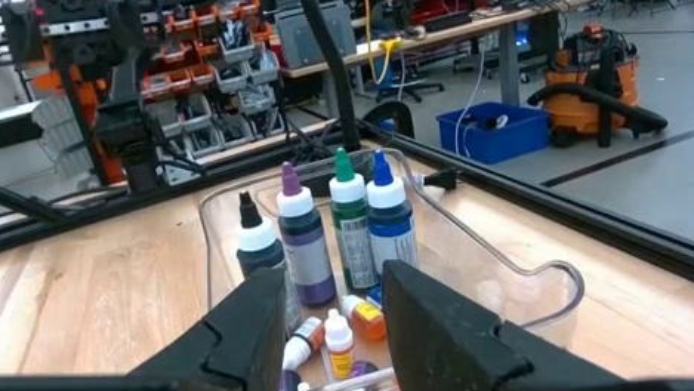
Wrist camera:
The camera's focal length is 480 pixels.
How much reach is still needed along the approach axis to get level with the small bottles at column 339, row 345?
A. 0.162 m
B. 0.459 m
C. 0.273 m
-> A
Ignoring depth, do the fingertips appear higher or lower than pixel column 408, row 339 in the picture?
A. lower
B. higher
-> B
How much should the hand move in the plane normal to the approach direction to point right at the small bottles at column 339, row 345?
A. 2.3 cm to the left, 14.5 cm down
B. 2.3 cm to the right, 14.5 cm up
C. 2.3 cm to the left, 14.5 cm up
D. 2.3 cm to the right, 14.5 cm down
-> D
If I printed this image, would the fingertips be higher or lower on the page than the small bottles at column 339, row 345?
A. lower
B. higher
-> B
